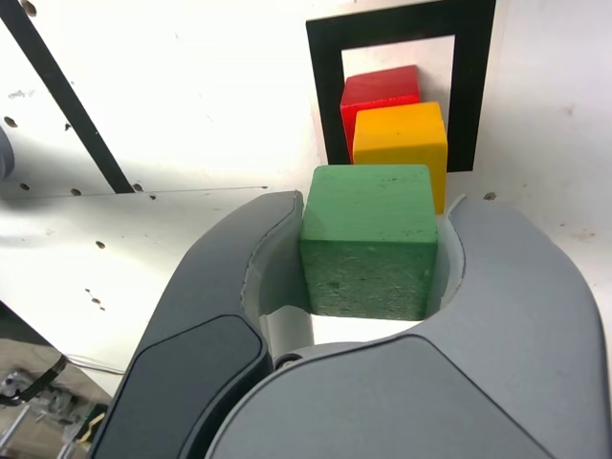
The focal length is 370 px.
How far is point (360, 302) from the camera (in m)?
0.117
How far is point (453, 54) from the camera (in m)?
0.204
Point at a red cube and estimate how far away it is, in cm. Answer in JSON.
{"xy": [394, 86], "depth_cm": 19.6}
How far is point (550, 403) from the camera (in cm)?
5.1
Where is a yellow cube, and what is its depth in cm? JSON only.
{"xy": [403, 134], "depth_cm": 16.6}
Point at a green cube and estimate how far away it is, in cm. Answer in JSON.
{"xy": [368, 238], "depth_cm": 10.1}
